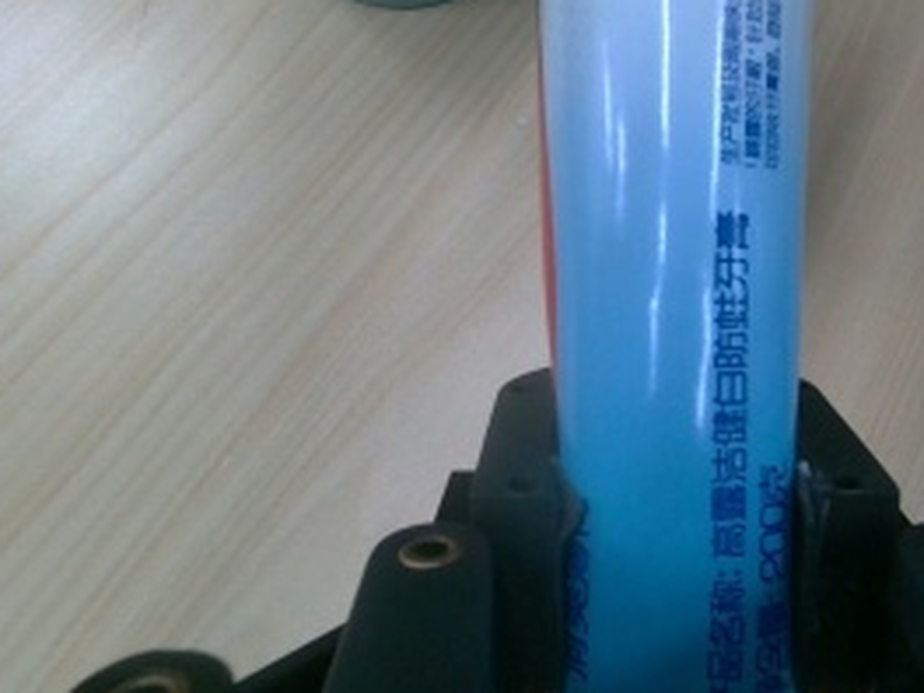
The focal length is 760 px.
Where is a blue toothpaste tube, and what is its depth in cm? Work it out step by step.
Position in the image: (673, 40)
Edge pixels: (557, 374), (795, 376)
Size in pixels = √((795 - 557)² + (376 - 374)²) = 238 px
True size ≈ 2.5 cm
Distance = focal length · true size / size in pixels = 760 · 2.5 / 238 = 8.0 cm
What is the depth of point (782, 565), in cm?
7.9
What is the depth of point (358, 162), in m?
0.210
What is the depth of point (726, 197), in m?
0.074
